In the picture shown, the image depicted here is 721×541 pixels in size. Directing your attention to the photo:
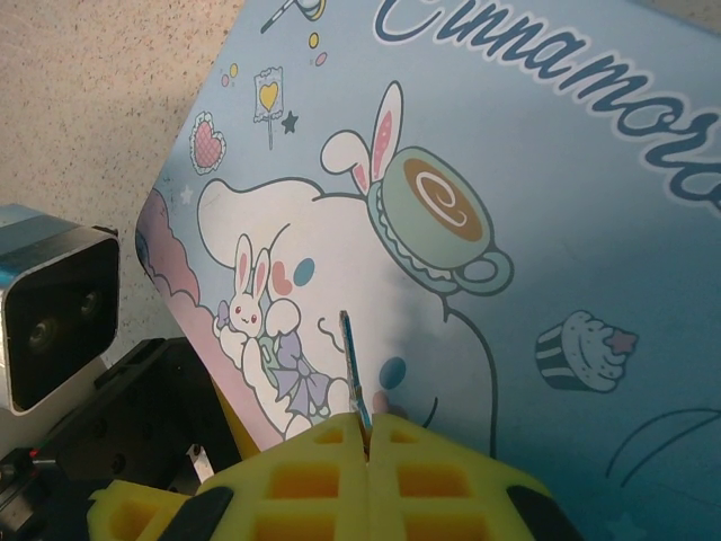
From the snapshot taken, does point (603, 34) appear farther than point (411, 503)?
Yes

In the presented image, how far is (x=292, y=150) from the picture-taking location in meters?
0.131

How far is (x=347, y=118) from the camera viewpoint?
0.120 metres

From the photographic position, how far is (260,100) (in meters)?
0.138

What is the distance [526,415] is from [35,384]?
12.6 cm

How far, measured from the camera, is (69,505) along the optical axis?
4.44 inches

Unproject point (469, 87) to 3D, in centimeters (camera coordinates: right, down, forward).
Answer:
(2.5, -4.4, 10.2)

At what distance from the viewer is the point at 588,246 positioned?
0.281 feet

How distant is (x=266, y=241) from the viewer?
134 mm

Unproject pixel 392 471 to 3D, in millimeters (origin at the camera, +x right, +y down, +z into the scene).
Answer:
(5, 31, 68)

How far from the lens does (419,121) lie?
0.108 m

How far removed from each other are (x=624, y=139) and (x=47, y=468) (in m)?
0.165

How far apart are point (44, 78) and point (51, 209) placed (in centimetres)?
11.9

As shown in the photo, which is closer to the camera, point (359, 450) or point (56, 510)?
point (359, 450)

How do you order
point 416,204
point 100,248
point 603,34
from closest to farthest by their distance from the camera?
point 603,34 → point 416,204 → point 100,248

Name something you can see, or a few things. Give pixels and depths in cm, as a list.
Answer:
- thin dark metal key (350, 367): 10.8 cm
- pale blue cartoon-printed tin box (541, 225): 9.1 cm

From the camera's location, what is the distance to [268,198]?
0.135 m
